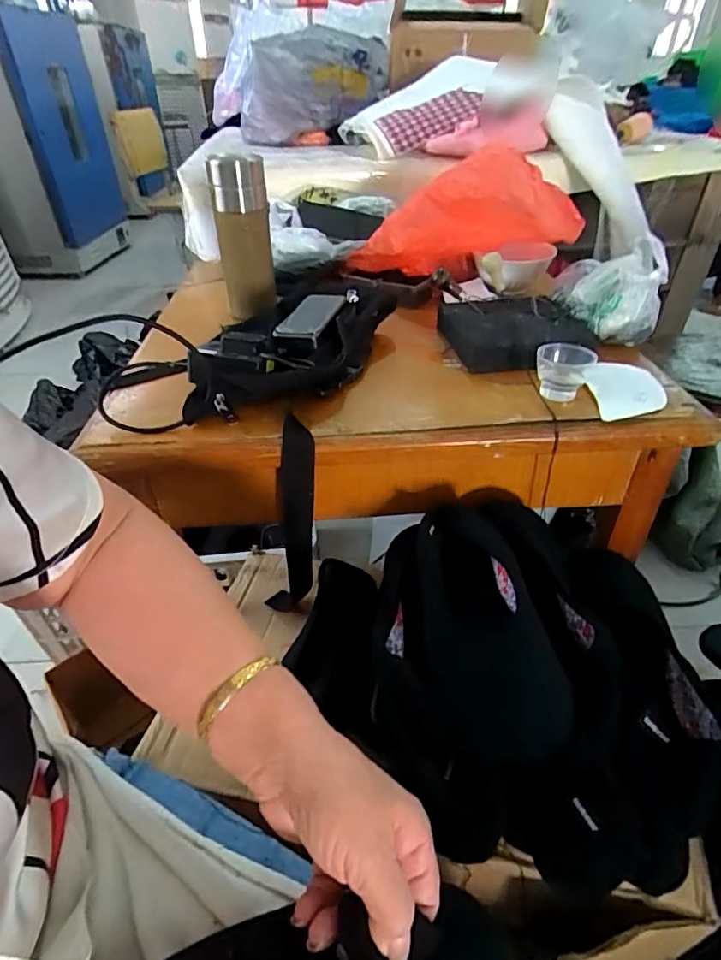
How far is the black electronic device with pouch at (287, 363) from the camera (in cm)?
57.9
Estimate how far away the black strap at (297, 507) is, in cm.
55.4
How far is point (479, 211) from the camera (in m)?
0.665
